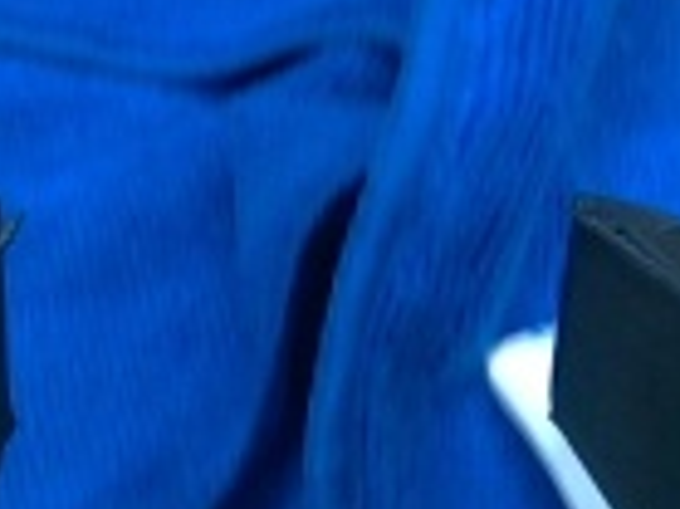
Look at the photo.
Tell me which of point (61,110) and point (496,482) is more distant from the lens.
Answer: point (61,110)
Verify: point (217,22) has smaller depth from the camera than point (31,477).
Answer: no
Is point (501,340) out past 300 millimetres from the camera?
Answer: no
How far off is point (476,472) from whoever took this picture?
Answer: 154 millimetres
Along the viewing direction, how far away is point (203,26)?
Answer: 188 millimetres
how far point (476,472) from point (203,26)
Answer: 90 millimetres
